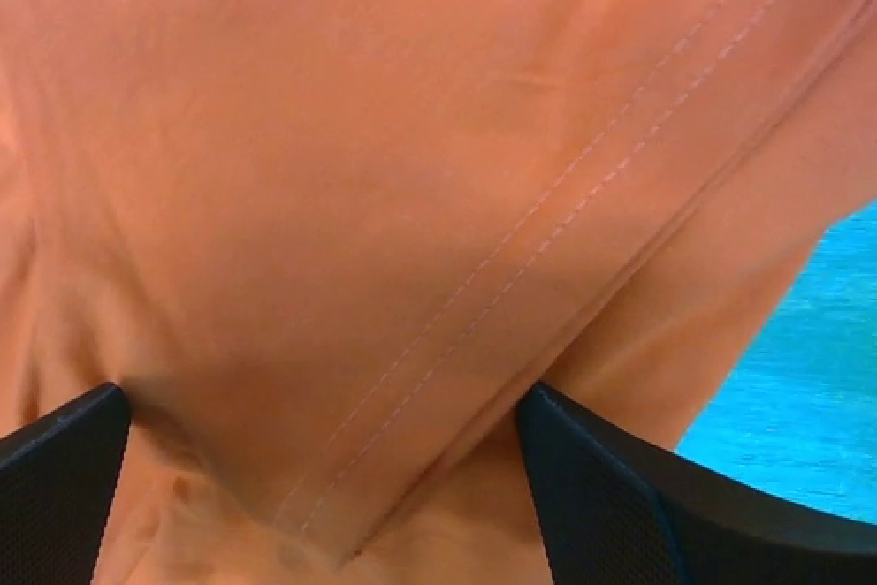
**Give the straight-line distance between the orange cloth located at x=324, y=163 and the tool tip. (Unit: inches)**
~2.0 inches.

